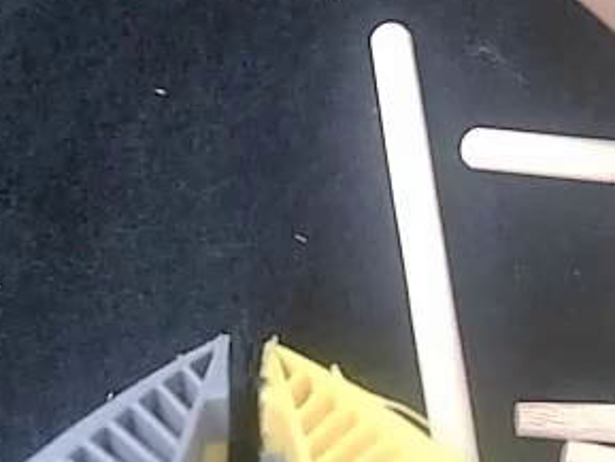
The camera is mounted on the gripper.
[INFO] measured depth of the spot at pixel x=152, y=116: 15.2 centimeters
[INFO] measured depth of the spot at pixel x=145, y=145: 15.2 centimeters
[INFO] the spot at pixel x=290, y=56 camera distance: 15.1 centimeters
[INFO] the spot at pixel x=499, y=258 depth: 14.5 centimeters
[INFO] viewer distance to the spot at pixel x=492, y=360: 14.4 centimeters
